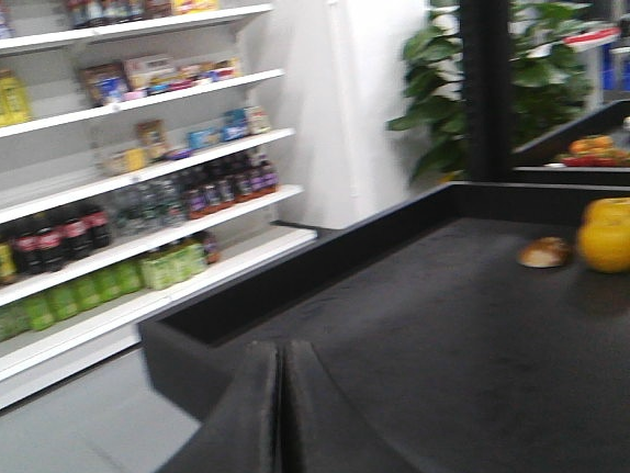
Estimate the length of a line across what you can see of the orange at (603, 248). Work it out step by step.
Real size ≈ 7.7 cm
Edge pixels: (603, 220), (603, 271)
Size in the image = 271 − 220 = 51 px
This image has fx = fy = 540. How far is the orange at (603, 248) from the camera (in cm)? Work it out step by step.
Distance = focal length × real size / size in the image = 540 × 7.7 / 51 = 81.5 cm
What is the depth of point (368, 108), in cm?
266.7
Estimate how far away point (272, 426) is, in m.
0.087
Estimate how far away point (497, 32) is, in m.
1.024
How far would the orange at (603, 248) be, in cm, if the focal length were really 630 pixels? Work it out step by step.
Distance = focal length × real size / size in the image = 630 × 7.7 / 51 = 95.1 cm
